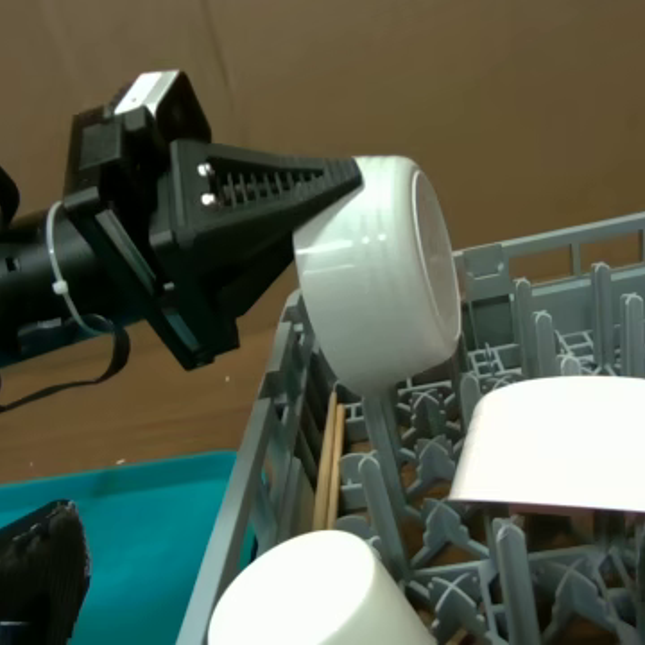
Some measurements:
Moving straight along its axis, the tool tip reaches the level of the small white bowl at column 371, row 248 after 0.147m.
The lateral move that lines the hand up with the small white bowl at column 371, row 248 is 0.004m right.
